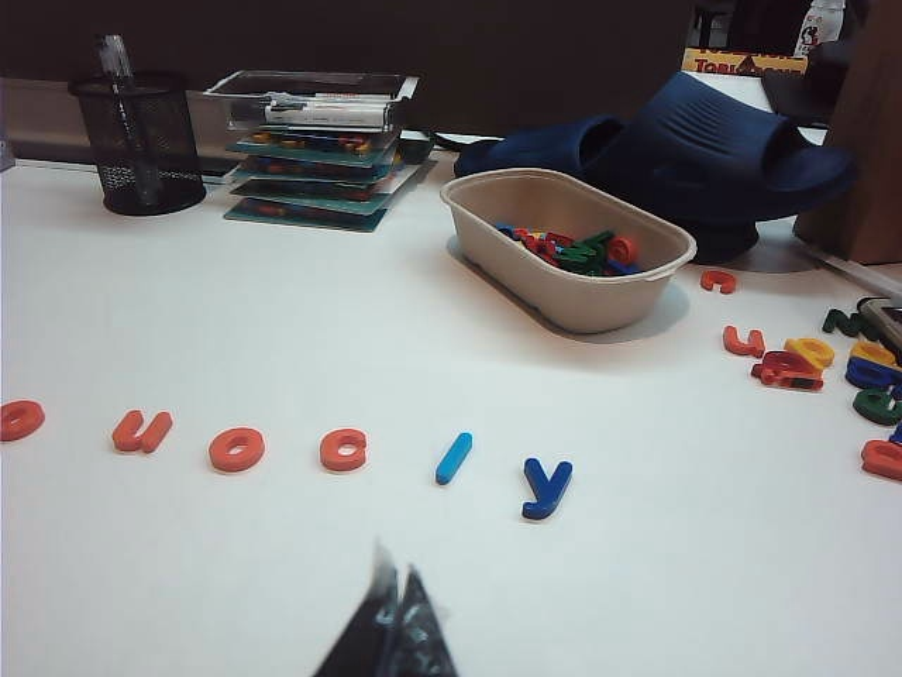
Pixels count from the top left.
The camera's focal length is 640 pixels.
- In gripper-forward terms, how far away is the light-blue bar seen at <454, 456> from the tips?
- Approximately 16.8 cm.
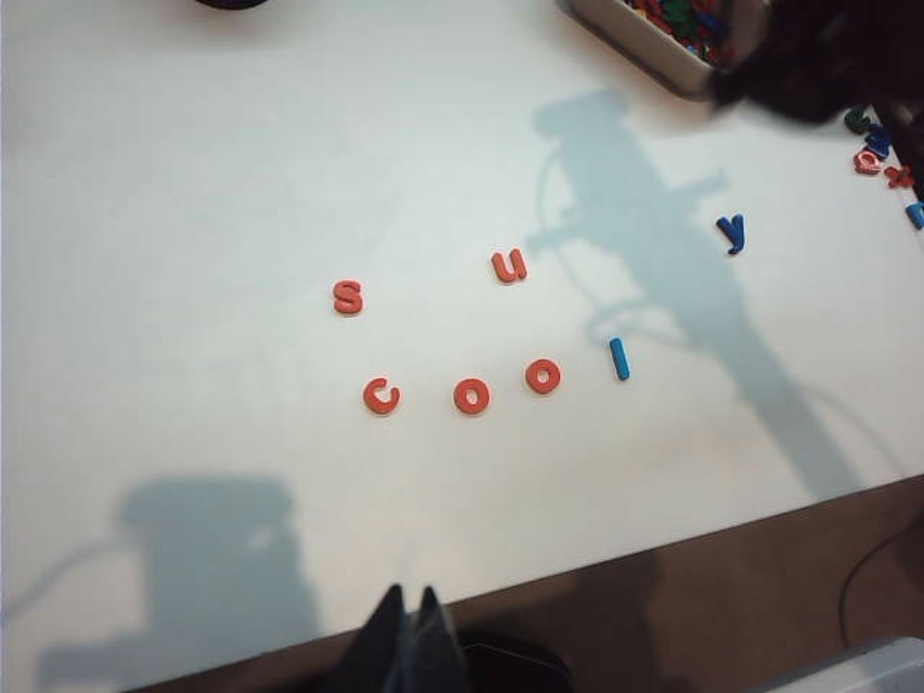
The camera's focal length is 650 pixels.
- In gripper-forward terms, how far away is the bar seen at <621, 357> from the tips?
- Approximately 36.1 cm.
